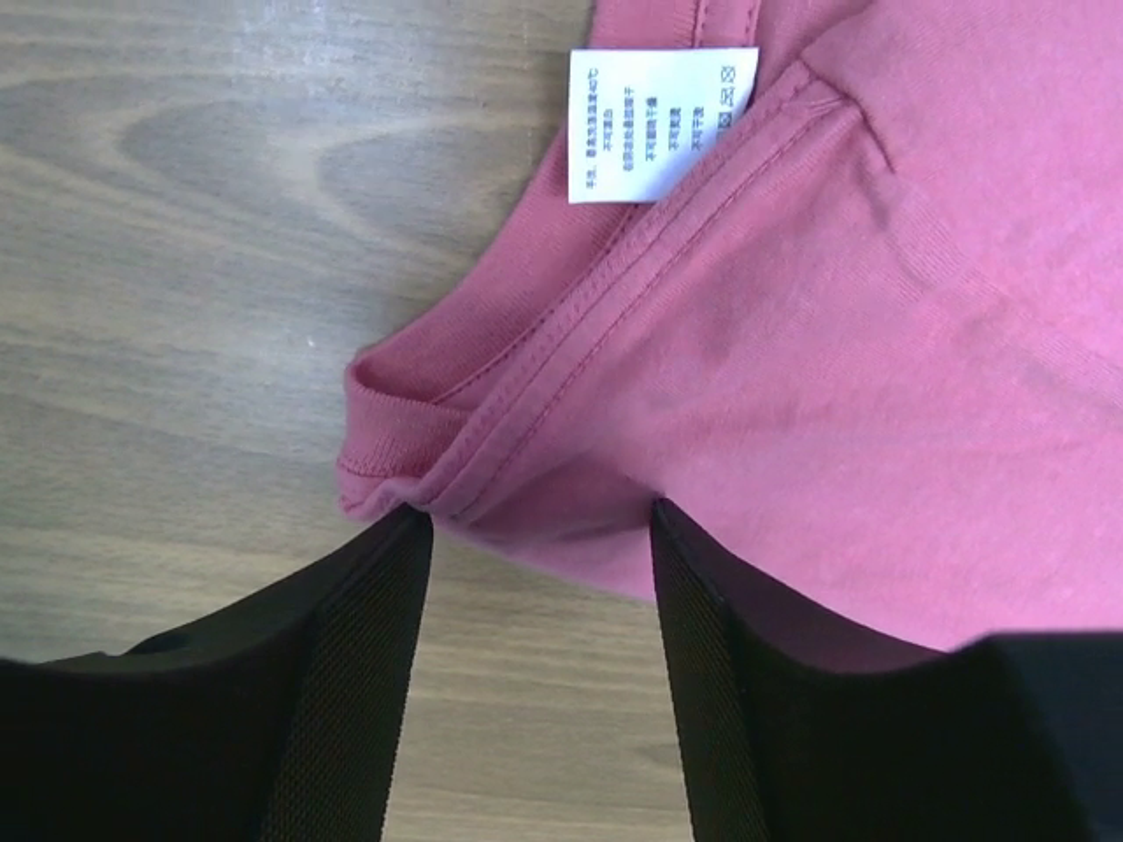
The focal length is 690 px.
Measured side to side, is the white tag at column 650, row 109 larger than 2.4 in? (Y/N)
N
